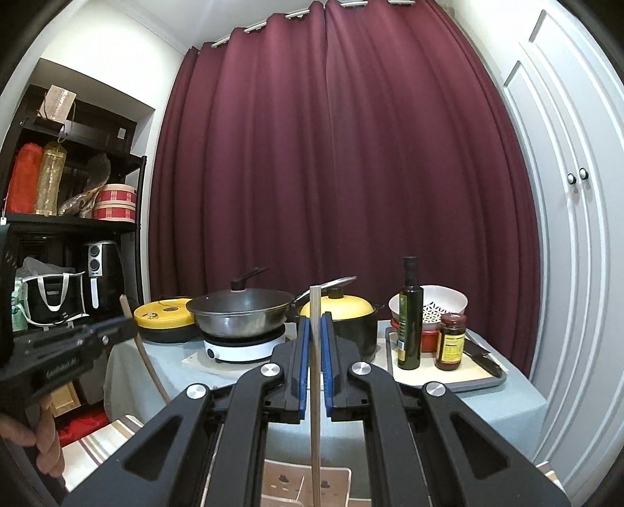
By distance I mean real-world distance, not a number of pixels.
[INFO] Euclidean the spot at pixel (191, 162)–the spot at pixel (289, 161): 22.1 in
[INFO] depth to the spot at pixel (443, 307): 26.6 in
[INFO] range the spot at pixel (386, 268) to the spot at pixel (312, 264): 12.0 in
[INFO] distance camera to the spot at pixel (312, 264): 39.3 in
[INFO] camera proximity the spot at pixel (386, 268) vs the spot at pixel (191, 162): The spot at pixel (386, 268)
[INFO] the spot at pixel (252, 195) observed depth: 40.5 in
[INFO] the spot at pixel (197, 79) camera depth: 39.8 in
